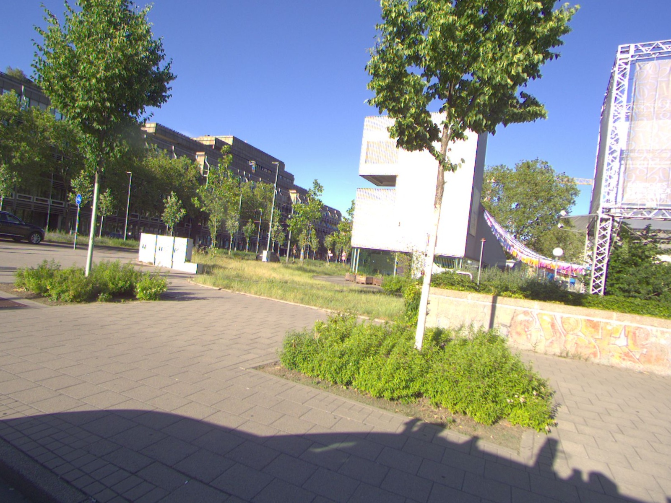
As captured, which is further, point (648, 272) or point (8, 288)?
point (648, 272)

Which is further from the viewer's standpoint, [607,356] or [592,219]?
[592,219]

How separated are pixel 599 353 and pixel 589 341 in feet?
0.81

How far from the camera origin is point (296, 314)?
9046 mm

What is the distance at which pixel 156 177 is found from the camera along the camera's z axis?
223 feet

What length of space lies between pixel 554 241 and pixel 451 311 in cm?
6495

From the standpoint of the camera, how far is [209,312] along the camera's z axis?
789cm

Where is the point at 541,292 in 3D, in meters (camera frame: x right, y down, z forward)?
(6.30, 1.23, 13.04)

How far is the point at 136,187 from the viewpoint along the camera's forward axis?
72.7 m

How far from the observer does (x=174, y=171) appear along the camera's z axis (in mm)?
73552

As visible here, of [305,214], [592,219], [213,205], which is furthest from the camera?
[305,214]

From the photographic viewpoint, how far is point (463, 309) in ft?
28.6

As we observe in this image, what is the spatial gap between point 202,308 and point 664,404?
7.48m

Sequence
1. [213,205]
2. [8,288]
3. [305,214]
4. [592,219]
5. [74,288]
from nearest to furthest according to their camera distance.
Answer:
[74,288] < [8,288] < [592,219] < [213,205] < [305,214]

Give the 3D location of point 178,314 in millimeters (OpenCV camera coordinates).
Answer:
(-2885, 1103, 7398)

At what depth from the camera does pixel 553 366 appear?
6.99m

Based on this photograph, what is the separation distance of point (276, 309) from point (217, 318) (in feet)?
6.99

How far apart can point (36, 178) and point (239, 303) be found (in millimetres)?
56045

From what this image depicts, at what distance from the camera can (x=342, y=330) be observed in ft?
19.4

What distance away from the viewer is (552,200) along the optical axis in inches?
2557

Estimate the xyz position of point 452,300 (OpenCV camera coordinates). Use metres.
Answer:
(2.46, 0.99, 8.84)

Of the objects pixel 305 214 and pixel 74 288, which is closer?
pixel 74 288

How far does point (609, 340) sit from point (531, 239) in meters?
65.2
